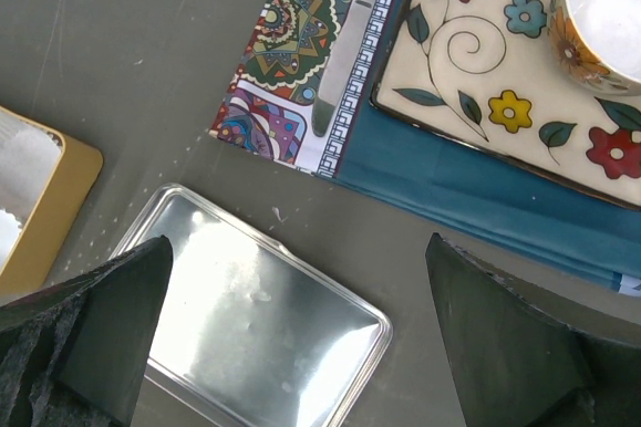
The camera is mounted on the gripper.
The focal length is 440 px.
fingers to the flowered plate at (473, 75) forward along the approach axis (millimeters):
191
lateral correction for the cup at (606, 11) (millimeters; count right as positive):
224
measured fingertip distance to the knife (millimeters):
222
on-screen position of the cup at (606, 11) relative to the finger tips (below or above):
above
